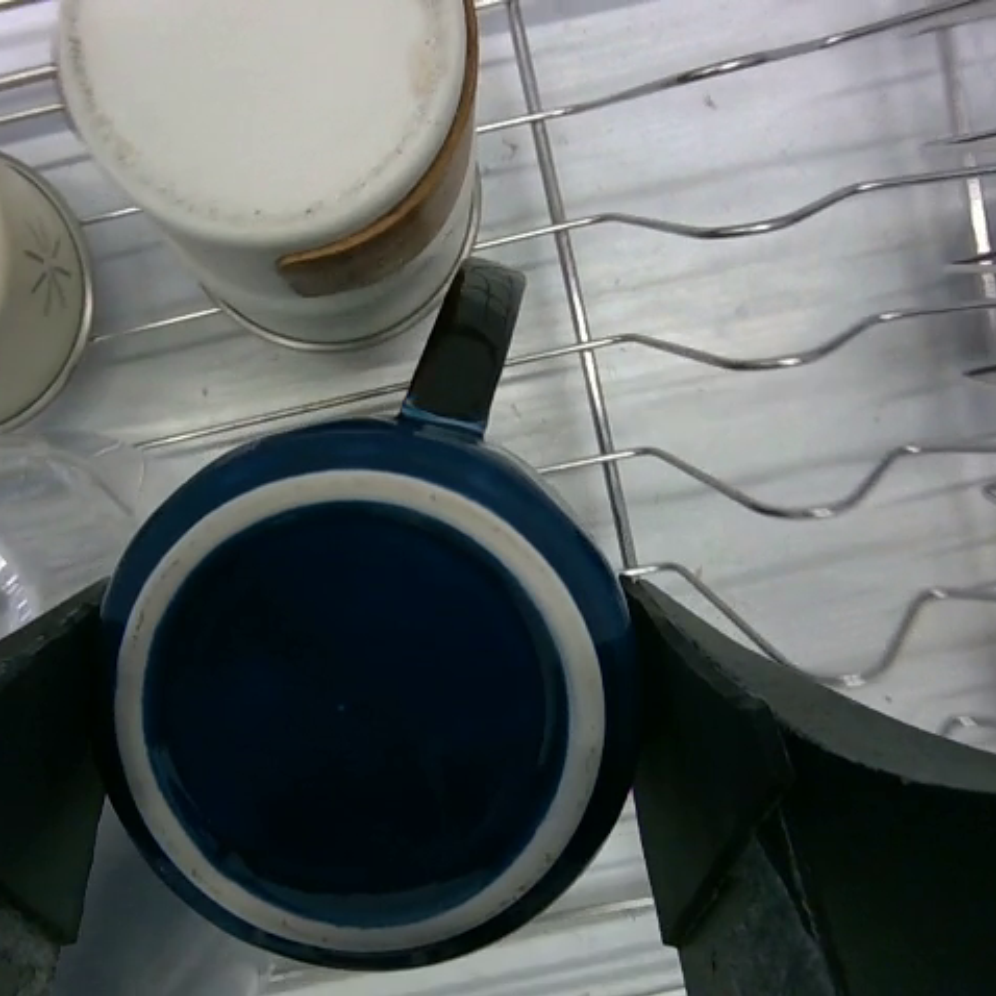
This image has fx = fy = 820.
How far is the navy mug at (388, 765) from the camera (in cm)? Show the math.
Actual span ≈ 7.6 cm
Edge pixels: (284, 435), (449, 958)
Span in the image = sqrt((449 - 284)^2 + (958 - 435)^2) = 548 px
Depth = focal length * actual span / span in the image = 820 * 7.6 / 548 = 11.4 cm
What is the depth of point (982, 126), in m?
0.231
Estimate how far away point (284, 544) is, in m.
0.110
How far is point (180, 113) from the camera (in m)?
0.126
